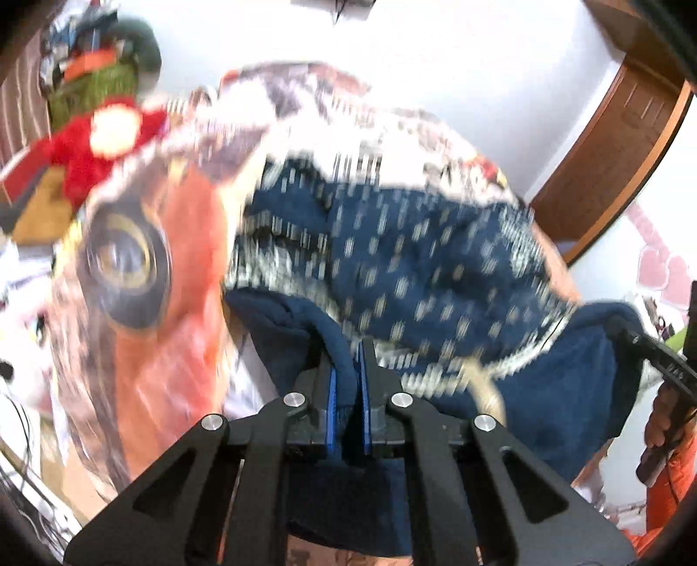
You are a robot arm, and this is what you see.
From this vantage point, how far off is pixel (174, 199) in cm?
Roughly 24.3 centimetres from the viewpoint.
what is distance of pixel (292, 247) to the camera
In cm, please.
It's 30.8 centimetres away.
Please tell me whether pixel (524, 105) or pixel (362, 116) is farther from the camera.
I'd go with pixel (524, 105).
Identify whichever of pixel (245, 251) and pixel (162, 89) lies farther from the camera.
Pixel (162, 89) is deeper.
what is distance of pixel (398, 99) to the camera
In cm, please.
That's 70.0 centimetres.
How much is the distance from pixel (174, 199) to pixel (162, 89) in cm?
That's roughly 155.5 centimetres.
